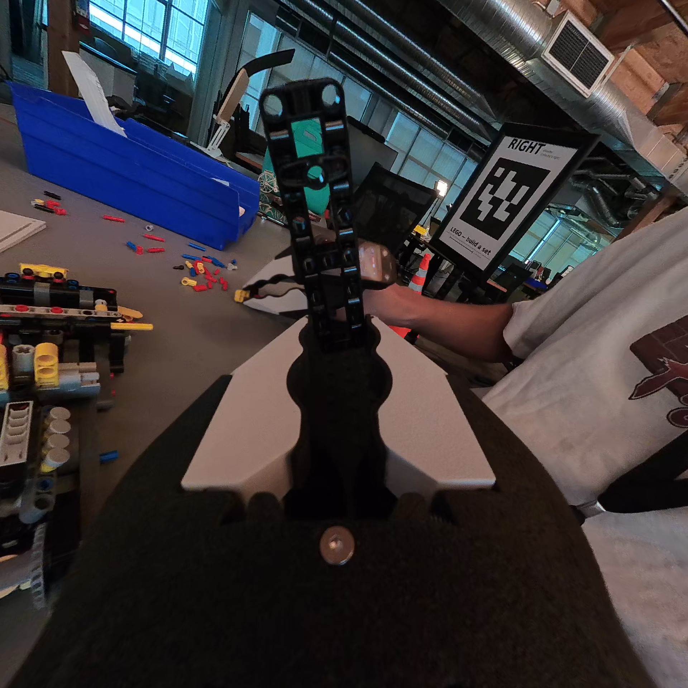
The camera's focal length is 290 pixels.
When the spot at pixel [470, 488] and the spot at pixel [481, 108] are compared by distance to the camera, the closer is the spot at pixel [470, 488].
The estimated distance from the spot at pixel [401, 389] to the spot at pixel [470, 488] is 3.3 centimeters.
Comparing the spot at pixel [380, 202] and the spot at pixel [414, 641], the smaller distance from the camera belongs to the spot at pixel [414, 641].
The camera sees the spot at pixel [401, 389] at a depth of 8.9 centimeters.
